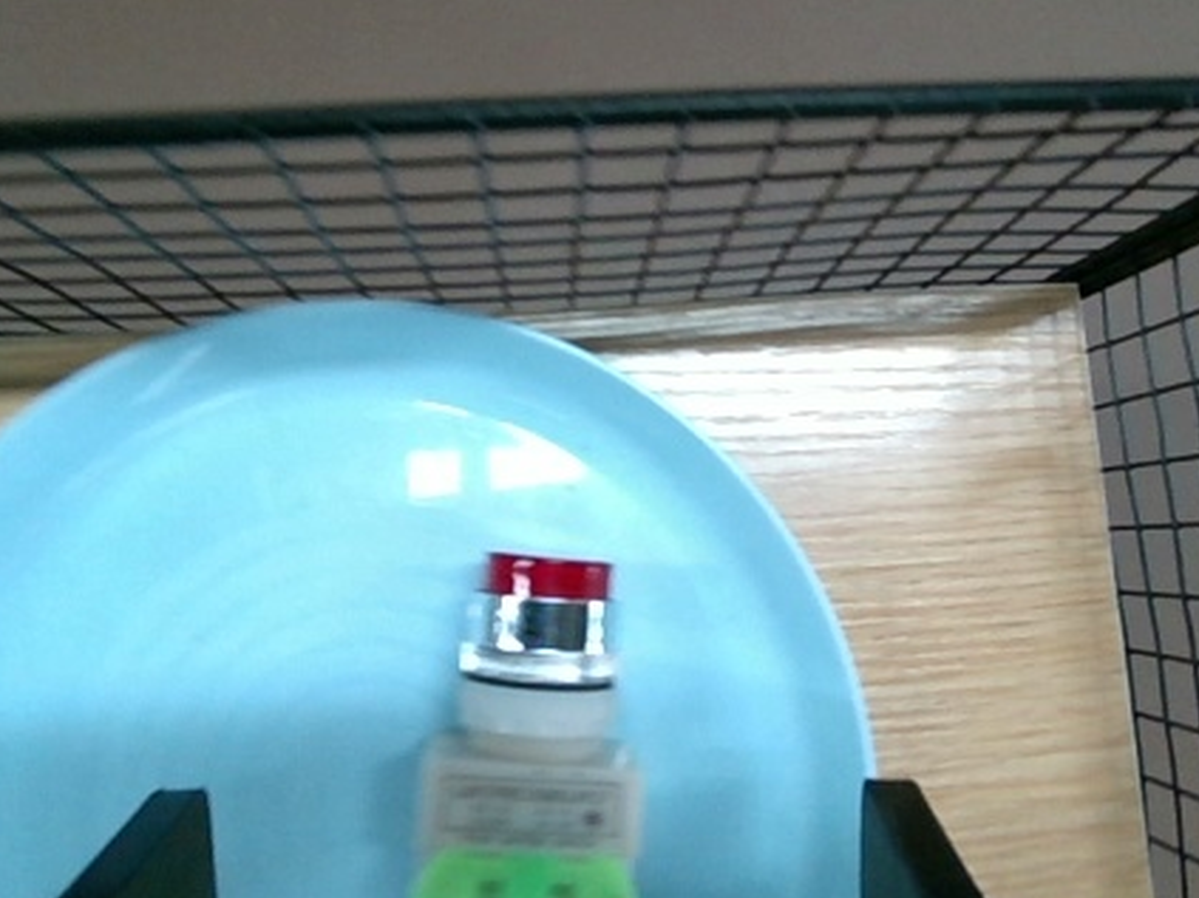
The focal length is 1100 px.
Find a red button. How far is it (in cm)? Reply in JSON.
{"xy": [522, 822], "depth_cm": 19.2}
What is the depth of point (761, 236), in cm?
22.2
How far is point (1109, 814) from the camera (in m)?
0.227
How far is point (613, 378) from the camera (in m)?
0.209
